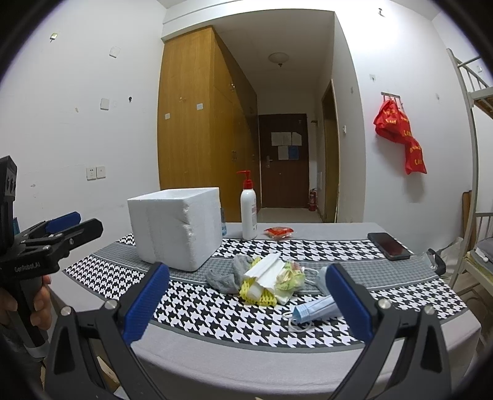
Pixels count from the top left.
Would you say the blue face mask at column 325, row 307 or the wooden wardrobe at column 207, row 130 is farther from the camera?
the wooden wardrobe
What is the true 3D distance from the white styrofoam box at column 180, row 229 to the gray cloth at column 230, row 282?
14.7 cm
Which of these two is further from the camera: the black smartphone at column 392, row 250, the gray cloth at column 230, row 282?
the black smartphone
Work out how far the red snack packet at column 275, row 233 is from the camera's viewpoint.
54.9 cm
